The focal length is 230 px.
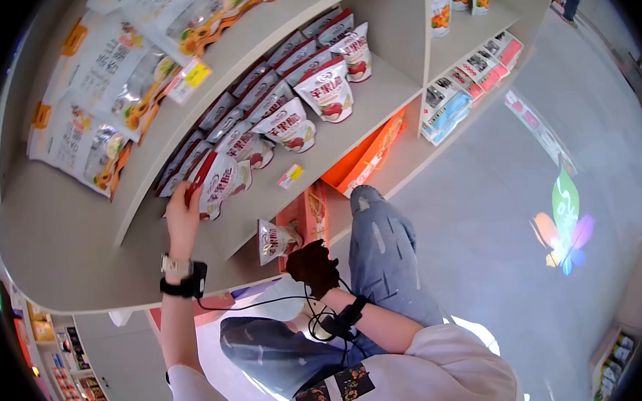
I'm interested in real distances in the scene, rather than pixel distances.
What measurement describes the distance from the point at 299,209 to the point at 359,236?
327mm

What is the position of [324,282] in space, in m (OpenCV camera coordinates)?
(0.006, 0.172, 0.451)

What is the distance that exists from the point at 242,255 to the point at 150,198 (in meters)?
0.344

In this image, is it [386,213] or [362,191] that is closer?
[386,213]

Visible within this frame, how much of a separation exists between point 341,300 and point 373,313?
0.214 feet

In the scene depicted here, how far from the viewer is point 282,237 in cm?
62.8

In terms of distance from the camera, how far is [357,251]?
0.447 metres

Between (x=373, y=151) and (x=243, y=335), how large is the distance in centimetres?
70.0

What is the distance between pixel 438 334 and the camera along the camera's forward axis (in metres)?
0.299

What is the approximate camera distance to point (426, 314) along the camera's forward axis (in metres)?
0.382

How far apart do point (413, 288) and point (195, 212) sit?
0.419 m

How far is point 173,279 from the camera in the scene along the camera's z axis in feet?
0.938

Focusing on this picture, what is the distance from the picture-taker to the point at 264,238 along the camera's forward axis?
58.3 centimetres

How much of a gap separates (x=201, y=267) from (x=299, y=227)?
15.52 inches

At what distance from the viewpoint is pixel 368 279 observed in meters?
0.418

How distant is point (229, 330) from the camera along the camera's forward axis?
1.856 feet

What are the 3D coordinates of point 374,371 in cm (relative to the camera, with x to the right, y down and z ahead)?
(7.8, 25.5, 25.9)

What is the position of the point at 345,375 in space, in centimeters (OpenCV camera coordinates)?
(3.6, 27.4, 27.3)

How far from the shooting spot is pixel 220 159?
14.17 inches
